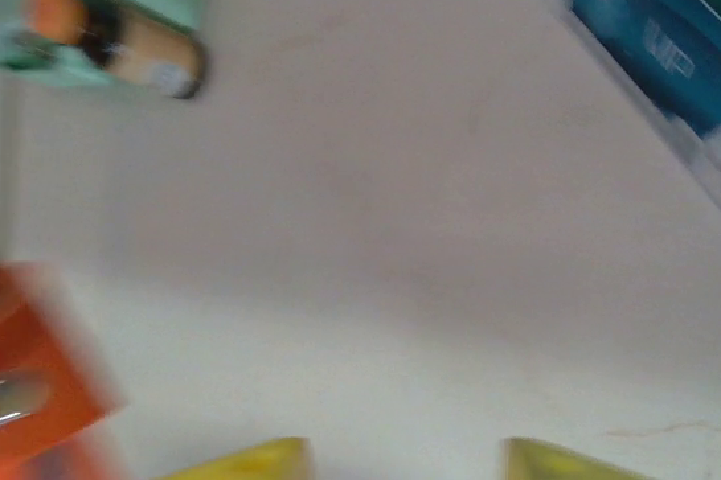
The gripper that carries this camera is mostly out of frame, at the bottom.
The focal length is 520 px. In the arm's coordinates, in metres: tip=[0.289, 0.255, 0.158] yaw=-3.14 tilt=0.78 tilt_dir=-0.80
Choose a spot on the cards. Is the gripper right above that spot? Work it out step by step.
Cards: pixel (666, 27)
Spot straight below the gripper: (602, 376)
Gap right in the picture: about 0.032 m
Gap up in the picture: about 0.121 m
Picture right, in the arm's axes = (cos(yaw), sin(yaw)) = (cos(-3.14), sin(-3.14)) = (-1.000, -0.002)
Picture up, in the arm's axes = (-sin(yaw), cos(yaw)) = (0.002, -1.000)
Move = gap right * picture right + gap up * picture up = 0.032 * (-1.000, -0.002) + 0.121 * (0.002, -1.000) = (-0.032, -0.121) m
Target = tip + move = (0.289, 0.255) + (-0.032, -0.121) = (0.257, 0.134) m
Length of the move = sqrt((-0.032)^2 + (-0.121)^2) = 0.125 m
Lined up (within 0.02 m)? 0.125 >= 0.02, so no
